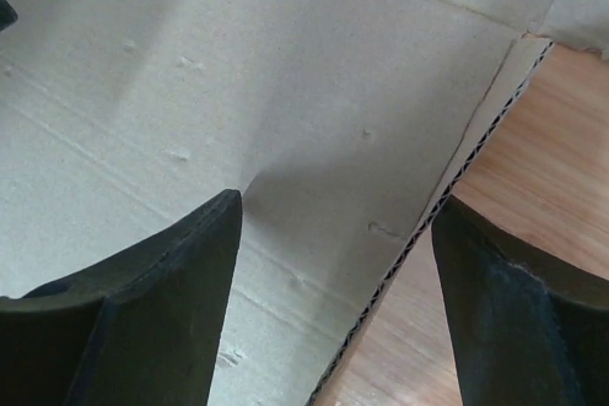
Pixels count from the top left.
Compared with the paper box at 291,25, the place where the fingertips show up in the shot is lower.
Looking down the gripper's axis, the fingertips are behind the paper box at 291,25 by 4.5 centimetres.
